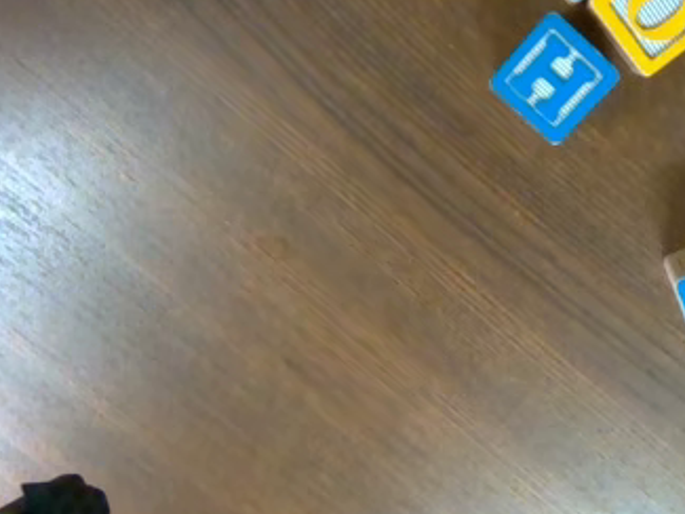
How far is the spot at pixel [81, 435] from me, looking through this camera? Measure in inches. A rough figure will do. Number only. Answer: 14
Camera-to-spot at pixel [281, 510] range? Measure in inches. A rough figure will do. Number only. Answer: 13
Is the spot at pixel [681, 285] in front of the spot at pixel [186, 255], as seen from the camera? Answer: yes
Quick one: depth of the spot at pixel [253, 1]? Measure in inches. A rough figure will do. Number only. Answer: 10
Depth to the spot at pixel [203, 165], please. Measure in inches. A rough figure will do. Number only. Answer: 11
